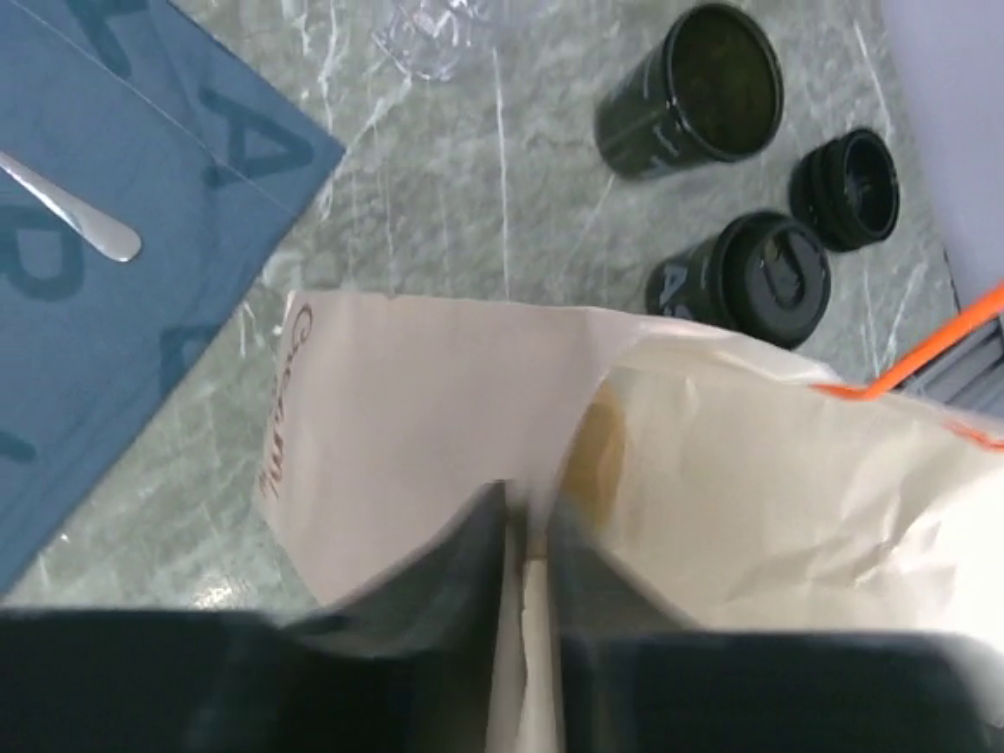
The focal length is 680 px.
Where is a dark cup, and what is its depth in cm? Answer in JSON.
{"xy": [701, 102], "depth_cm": 43.7}
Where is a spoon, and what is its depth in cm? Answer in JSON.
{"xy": [113, 238], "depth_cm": 32.6}
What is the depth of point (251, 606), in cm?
36.5
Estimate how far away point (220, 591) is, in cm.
35.8
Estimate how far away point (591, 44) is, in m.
0.455
